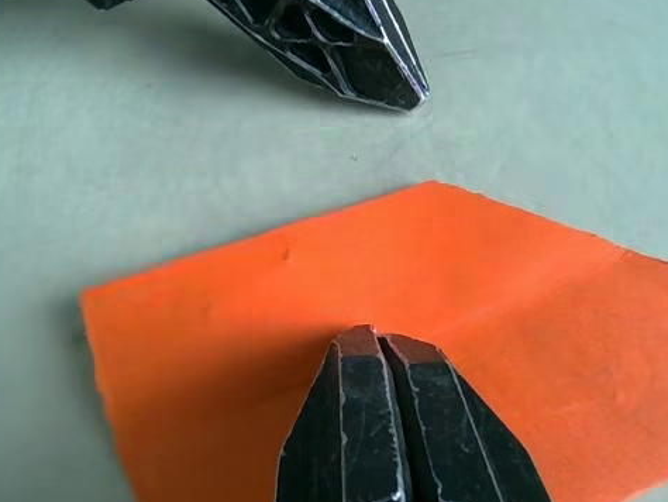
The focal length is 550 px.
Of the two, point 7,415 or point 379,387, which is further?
point 7,415

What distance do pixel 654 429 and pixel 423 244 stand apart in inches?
2.17

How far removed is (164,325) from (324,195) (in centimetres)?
4.9

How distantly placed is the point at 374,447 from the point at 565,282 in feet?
0.224

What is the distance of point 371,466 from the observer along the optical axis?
0.196 feet

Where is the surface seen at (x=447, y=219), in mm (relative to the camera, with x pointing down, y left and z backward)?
(-7, -25, -124)

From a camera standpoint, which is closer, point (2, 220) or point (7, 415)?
point (7, 415)

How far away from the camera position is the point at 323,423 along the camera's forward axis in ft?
0.222

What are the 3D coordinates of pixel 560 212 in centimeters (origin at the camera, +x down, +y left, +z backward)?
(-0.9, -5.2, -12.7)

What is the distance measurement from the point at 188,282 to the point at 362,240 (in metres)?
0.037

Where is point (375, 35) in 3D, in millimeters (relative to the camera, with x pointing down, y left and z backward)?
(-49, -10, -128)

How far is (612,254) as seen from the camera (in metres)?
0.118

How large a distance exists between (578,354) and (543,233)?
3.1 centimetres

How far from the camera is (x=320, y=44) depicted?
0.428ft

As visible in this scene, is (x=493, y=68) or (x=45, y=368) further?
(x=493, y=68)

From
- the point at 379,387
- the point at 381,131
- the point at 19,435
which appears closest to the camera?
the point at 379,387

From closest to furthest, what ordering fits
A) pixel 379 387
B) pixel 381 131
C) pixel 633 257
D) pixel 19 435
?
pixel 379 387
pixel 19 435
pixel 633 257
pixel 381 131

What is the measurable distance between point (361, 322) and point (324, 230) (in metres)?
0.024

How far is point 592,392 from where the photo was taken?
9.8cm

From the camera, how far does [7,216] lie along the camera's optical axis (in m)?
0.126

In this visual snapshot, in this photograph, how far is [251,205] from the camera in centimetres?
12.9

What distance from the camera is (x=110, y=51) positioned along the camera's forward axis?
15.5 cm

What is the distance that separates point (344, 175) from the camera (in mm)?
135
